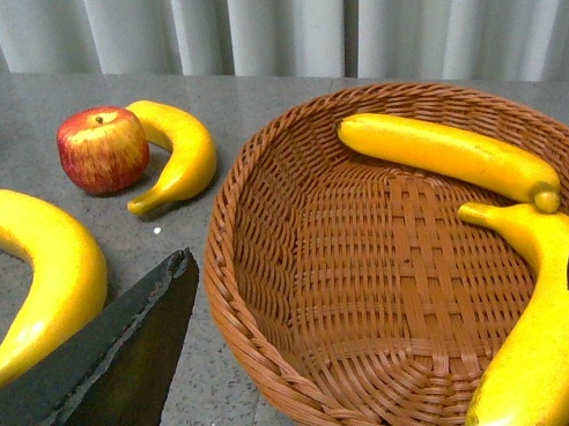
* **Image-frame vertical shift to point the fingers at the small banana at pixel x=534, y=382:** Down.
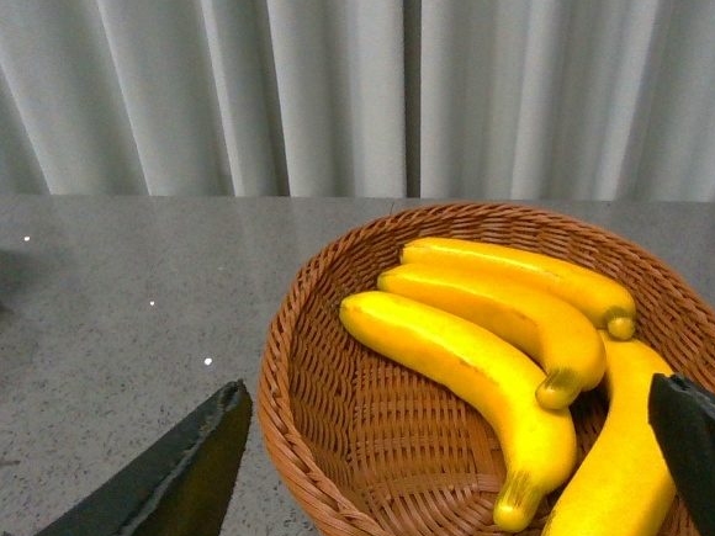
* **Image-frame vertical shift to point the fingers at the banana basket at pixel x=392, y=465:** Down.
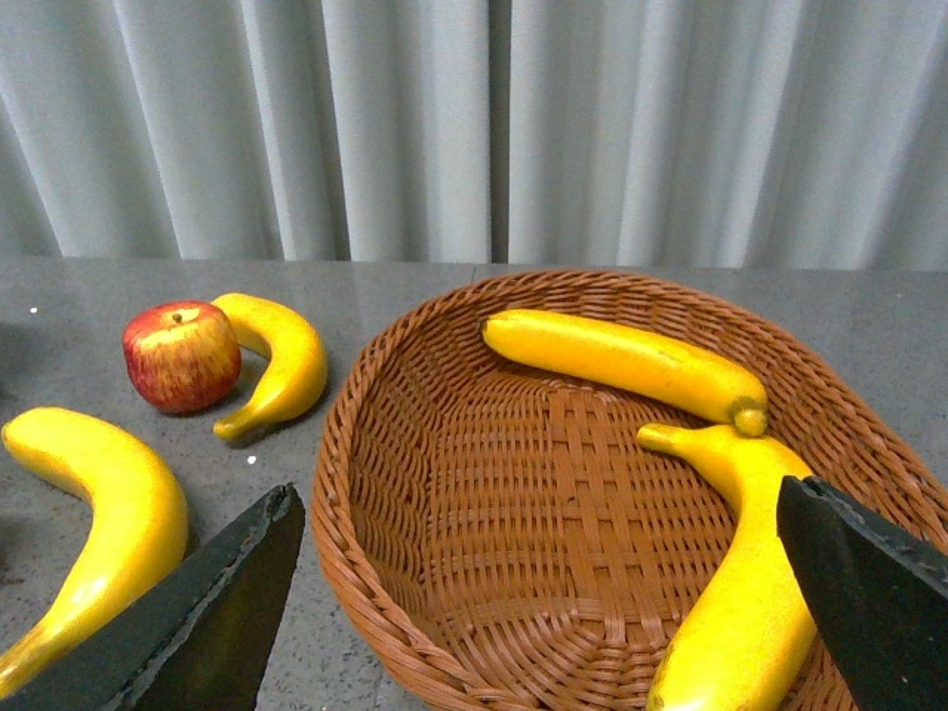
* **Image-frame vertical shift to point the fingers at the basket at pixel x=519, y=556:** Down.
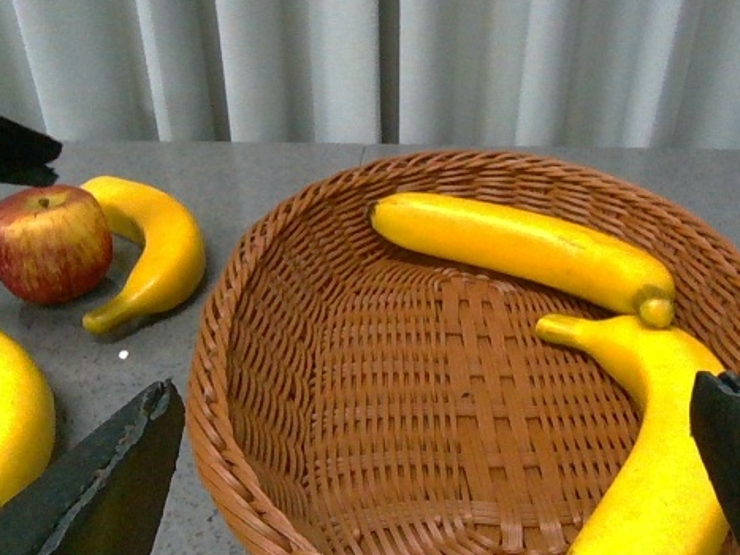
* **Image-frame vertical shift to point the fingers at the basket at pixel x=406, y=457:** Down.
